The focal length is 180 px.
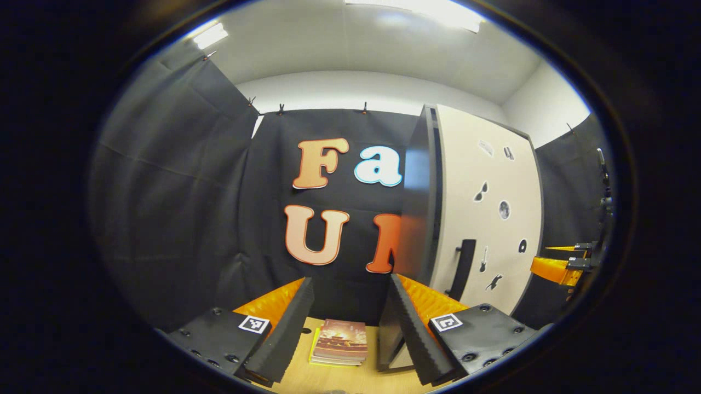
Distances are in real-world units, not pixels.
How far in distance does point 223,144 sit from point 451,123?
92.0 centimetres

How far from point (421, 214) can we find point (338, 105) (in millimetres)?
988

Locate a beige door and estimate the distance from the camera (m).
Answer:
(487, 218), 0.280 m

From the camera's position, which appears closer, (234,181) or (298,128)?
(234,181)

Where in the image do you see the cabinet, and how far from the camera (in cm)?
(419, 207), 38.9 cm

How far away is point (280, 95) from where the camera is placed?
1.179 meters

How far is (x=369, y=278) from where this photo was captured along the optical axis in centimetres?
70.5

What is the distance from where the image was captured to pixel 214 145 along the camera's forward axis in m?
0.593

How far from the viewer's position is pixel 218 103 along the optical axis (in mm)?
521

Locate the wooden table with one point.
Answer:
[306,377]

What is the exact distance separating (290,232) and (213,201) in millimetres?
412

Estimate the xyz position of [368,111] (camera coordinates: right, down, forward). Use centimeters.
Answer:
(11.4, -59.6, 93.7)

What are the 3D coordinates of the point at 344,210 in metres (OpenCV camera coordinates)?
(-0.021, 0.063, 0.782)

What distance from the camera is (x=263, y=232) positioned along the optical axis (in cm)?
81.6

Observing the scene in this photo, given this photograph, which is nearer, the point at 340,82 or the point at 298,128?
the point at 298,128

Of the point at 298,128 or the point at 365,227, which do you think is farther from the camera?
the point at 298,128

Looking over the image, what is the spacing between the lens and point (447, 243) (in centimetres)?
28.8

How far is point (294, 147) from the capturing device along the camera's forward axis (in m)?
0.888

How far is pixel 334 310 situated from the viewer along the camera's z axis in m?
0.709

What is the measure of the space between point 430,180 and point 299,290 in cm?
31.6
